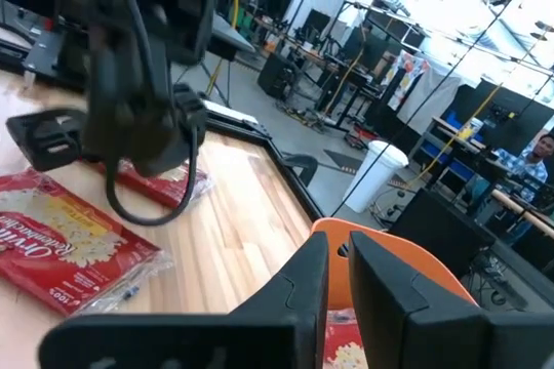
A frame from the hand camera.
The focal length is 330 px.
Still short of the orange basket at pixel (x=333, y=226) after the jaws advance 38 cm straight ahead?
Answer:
No
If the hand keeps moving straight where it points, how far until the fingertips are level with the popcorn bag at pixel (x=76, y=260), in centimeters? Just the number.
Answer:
14.9
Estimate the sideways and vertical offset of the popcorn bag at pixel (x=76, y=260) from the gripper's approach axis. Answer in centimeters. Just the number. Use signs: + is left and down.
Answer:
[21.3, 10.6]
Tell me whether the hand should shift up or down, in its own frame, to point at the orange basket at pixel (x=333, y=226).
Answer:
down
